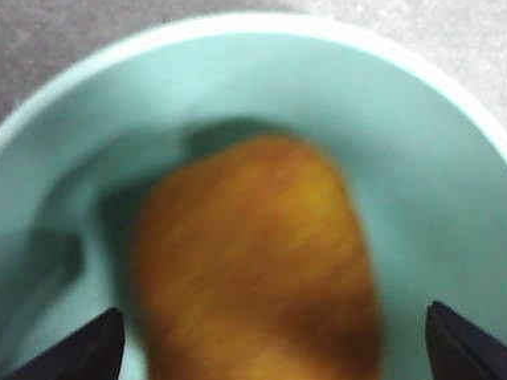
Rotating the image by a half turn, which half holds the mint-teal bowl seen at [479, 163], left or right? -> left
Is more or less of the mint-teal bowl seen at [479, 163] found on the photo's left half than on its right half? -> less
